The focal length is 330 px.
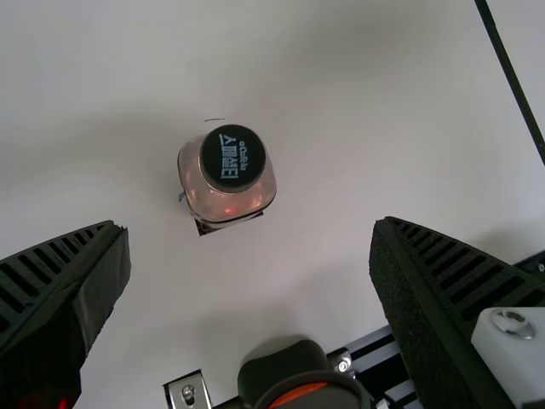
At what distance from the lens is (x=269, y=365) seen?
322mm

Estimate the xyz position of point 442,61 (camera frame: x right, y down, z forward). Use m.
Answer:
(0.227, -0.184, 0.441)

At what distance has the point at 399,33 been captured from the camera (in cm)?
43.3

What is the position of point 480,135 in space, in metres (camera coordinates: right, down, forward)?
(0.276, -0.084, 0.437)

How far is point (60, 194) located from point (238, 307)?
210 millimetres

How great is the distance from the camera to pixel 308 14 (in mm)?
409

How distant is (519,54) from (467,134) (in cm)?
15.9

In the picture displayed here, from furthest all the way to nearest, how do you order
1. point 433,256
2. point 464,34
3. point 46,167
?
point 464,34
point 46,167
point 433,256

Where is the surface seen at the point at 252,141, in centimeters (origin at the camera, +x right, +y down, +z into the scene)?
(-1.2, -3.4, 20.0)

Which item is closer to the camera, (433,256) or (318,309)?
(433,256)

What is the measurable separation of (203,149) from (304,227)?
0.662 feet

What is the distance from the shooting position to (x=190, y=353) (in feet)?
1.077

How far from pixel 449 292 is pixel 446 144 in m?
0.402

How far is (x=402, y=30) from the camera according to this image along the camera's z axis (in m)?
0.434

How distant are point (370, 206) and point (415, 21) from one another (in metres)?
0.263

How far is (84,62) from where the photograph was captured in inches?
13.64

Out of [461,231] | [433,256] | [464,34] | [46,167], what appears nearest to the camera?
[433,256]

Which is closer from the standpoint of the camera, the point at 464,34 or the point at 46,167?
the point at 46,167

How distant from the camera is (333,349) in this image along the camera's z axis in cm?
35.8

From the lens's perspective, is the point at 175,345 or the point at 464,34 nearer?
the point at 175,345

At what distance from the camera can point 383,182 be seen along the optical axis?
398mm

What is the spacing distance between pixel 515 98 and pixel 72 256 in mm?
561

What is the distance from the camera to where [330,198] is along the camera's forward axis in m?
0.382
